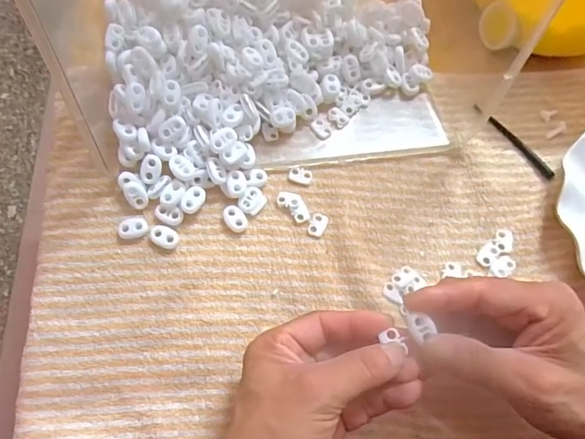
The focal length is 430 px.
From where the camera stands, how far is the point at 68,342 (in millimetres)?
291

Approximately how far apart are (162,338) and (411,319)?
6.66 inches

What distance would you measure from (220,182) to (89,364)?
6.39 inches

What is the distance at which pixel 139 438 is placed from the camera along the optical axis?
0.27 m

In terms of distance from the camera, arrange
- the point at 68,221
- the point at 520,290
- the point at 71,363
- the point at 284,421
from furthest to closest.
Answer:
the point at 68,221 → the point at 71,363 → the point at 520,290 → the point at 284,421

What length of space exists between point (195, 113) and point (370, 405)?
0.792ft

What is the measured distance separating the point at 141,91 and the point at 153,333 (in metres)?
0.18

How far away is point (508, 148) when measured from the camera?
38.7cm

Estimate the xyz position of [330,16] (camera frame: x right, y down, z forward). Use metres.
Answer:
(0.030, -0.166, 0.371)

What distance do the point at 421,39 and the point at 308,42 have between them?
0.335 ft

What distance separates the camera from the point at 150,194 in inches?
12.98

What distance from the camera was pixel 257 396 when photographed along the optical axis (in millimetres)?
226

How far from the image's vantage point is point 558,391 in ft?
0.76

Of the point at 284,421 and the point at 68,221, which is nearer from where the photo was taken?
the point at 284,421

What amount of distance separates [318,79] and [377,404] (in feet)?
0.85

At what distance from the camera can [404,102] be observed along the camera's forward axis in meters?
0.39

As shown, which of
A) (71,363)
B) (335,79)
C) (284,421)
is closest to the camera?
(284,421)

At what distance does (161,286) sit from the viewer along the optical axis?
312mm

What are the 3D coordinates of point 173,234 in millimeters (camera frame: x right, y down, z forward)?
(-90, 12, 323)

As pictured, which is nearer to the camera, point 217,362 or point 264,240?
point 217,362

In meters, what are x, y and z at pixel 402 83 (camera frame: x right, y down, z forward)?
(0.093, -0.116, 0.388)

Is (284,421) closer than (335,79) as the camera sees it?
Yes

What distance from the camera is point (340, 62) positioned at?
381mm
